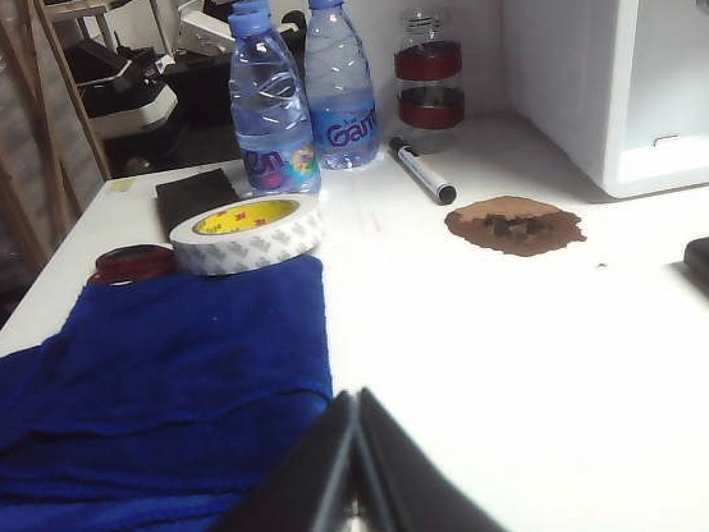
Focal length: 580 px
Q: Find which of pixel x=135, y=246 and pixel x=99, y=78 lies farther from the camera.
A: Pixel x=99, y=78.
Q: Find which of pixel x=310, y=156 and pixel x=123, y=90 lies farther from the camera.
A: Pixel x=123, y=90.
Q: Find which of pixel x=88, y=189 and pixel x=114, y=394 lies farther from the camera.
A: Pixel x=88, y=189.
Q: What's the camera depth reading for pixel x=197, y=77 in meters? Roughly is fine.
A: 2.9 m.
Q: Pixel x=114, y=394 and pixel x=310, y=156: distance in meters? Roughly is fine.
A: 0.3 m.
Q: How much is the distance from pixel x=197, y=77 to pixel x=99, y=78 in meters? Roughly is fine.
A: 0.6 m.
